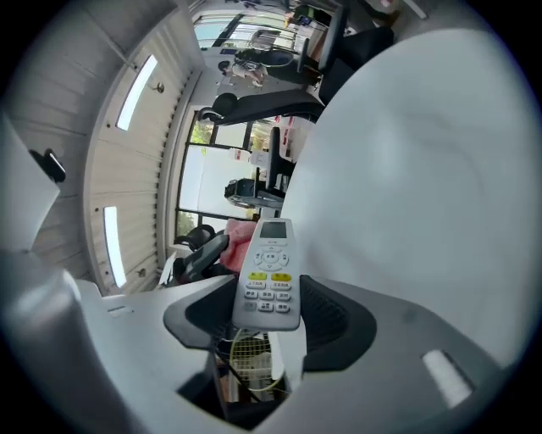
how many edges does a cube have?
twelve

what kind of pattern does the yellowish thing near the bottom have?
a grid-like mesh

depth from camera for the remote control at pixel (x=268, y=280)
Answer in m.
0.09

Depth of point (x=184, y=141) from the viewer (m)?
2.67

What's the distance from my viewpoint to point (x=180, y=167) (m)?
2.86

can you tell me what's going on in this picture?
it's a sideways fisheye view of an office-like room, with dark gripper jaws around a white handheld remote beside a big pale surface.

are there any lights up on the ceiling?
yes, long bright ones

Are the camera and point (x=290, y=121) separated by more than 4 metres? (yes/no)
no

